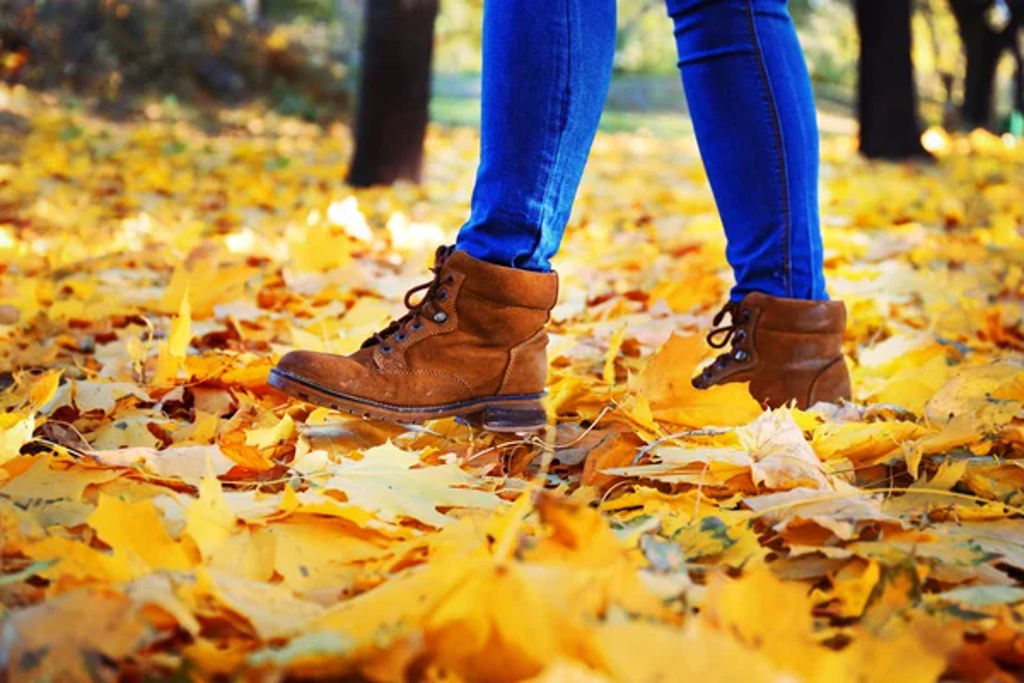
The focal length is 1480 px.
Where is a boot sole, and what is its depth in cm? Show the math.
Pixel: (466, 410)
Edges: (268, 383), (545, 420)
Apparent size = √((545 − 268)² + (420 − 383)²) = 279 px
Actual size ≈ 27.7 cm
Distance from the camera = focal length × actual size ÷ apparent size = 1480 × 27.7 ÷ 279 = 146.9 cm
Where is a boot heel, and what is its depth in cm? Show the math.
Pixel: (516, 417)
Edges: (482, 419), (546, 415)
Apparent size = √((546 − 482)² + (419 − 415)²) = 64 px
Actual size ≈ 6.4 cm
Distance from the camera = focal length × actual size ÷ apparent size = 1480 × 6.4 ÷ 64 = 148.0 cm
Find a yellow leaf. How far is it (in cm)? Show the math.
Pixel: (407, 485)
Edges: (330, 472), (500, 501)
Apparent size = √((500 − 330)² + (501 − 472)²) = 172 px
Actual size ≈ 14.4 cm
Distance from the camera = focal length × actual size ÷ apparent size = 1480 × 14.4 ÷ 172 = 123.9 cm
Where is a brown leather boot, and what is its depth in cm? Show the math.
Pixel: (444, 354)
Edges: (284, 391), (546, 320)
Apparent size = √((546 − 284)² + (391 − 320)²) = 271 px
Actual size ≈ 27.0 cm
Distance from the camera = focal length × actual size ÷ apparent size = 1480 × 27.0 ÷ 271 = 147.5 cm
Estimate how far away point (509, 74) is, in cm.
141.7
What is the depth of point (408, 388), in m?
1.45
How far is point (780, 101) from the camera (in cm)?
153.3
